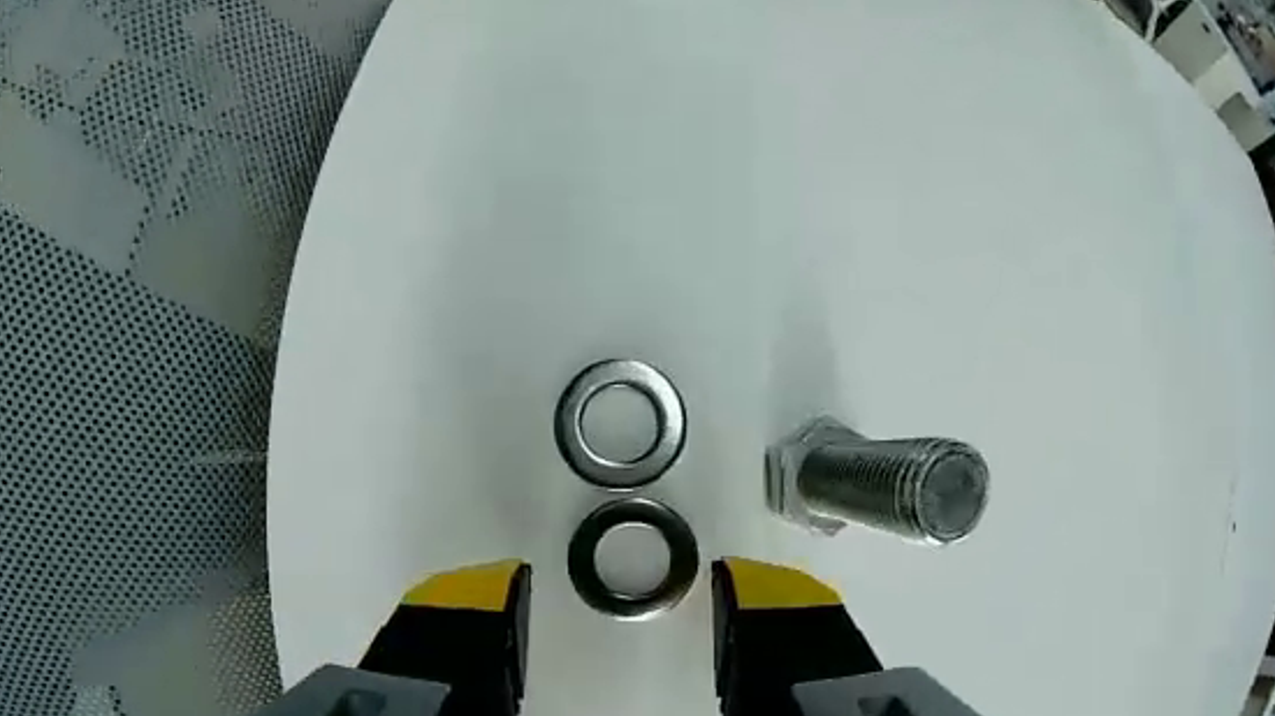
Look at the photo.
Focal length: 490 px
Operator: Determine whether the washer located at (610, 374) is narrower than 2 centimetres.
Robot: no
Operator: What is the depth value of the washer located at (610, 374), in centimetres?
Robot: Its depth is about 14.0 centimetres.
